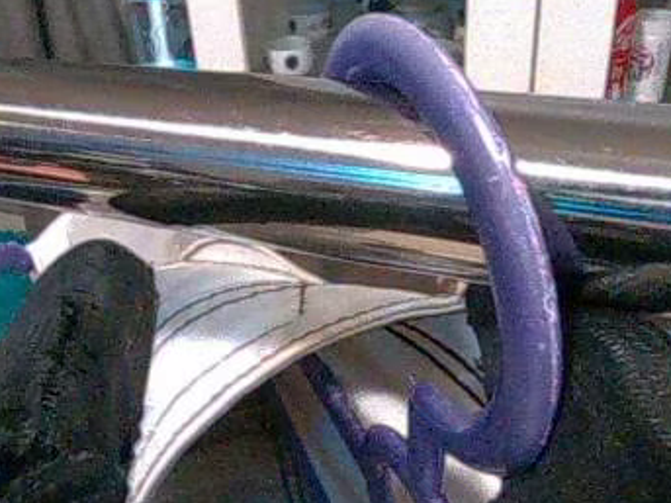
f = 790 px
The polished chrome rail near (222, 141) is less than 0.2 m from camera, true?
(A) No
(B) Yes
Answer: (B)
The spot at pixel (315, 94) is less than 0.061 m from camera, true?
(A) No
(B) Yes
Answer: (A)
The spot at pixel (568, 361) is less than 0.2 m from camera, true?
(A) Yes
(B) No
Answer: (A)
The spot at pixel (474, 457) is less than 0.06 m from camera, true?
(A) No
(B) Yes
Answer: (A)
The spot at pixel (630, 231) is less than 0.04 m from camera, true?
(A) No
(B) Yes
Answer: (A)
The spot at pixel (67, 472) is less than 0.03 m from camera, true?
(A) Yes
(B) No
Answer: (B)
